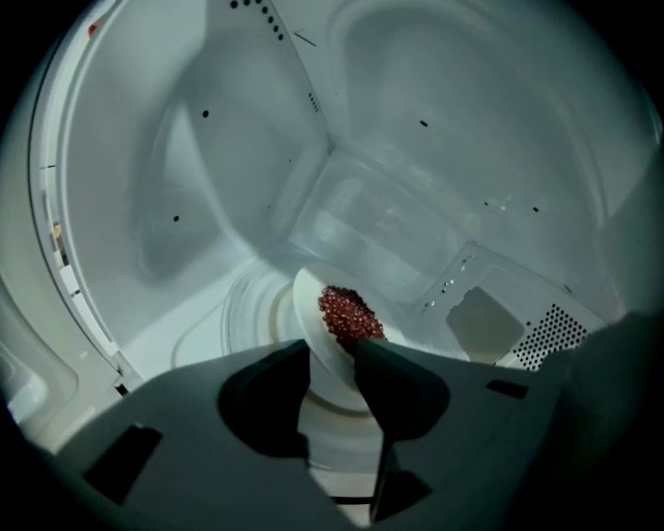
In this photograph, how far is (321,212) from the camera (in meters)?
0.247

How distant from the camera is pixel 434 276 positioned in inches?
10.61

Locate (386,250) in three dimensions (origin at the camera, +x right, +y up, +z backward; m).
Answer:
(0.090, 0.020, -0.264)

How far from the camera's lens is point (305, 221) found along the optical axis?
25.2 centimetres

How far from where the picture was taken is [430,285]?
0.276m

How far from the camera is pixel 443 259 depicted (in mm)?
256

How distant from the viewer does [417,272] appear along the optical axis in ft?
0.890

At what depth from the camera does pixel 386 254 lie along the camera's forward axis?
26.6 cm

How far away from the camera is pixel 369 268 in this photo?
0.907 feet

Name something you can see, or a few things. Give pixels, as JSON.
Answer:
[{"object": "perforated vent", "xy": [555, 335]}, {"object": "turntable", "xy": [250, 312]}, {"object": "food", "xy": [350, 314]}]
